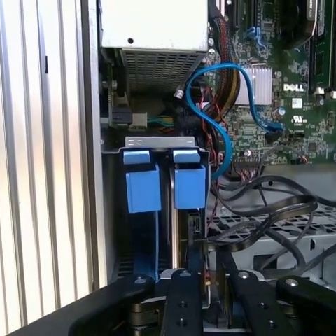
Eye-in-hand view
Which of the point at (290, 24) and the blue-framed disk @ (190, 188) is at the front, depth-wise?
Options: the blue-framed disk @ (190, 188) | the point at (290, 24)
the blue-framed disk @ (190, 188)
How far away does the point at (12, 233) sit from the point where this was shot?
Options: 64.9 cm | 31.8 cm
31.8 cm
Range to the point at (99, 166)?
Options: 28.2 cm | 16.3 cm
16.3 cm
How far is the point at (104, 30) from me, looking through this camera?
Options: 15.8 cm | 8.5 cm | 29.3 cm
15.8 cm
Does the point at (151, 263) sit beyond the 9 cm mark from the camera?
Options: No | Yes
Yes
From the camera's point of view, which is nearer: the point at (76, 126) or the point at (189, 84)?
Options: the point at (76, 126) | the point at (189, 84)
the point at (189, 84)
